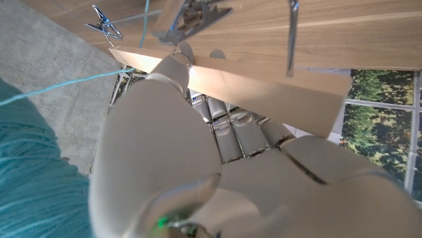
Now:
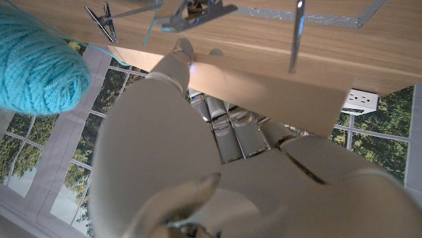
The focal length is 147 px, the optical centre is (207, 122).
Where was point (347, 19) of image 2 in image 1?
out of view
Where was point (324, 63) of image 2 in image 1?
out of view
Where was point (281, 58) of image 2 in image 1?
[363, 29]
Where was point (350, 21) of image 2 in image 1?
out of view
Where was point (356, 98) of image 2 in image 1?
out of view
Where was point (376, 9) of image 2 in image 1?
out of view
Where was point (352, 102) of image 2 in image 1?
out of view
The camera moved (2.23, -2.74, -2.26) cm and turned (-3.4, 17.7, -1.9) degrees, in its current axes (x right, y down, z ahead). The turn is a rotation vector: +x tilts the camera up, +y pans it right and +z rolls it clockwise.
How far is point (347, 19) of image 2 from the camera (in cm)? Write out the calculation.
Same point in image 1: out of view, so can't triangulate
Depth ≈ 26.1 cm
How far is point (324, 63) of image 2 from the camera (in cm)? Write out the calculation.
Same point in image 1: out of view, so can't triangulate
Depth ≈ 37.5 cm
